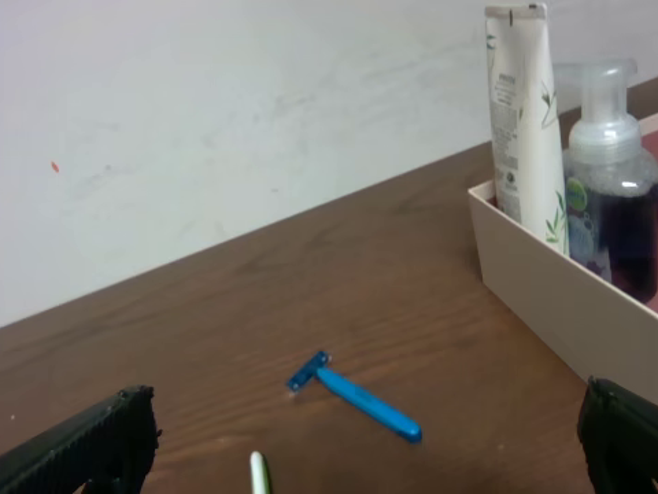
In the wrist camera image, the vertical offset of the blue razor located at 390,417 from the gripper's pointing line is 15.1 cm down.
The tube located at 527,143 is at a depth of 29.0 cm.
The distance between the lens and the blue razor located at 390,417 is 28.5 cm.
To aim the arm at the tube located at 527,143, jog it 11.1 cm to the right and 0.6 cm up.
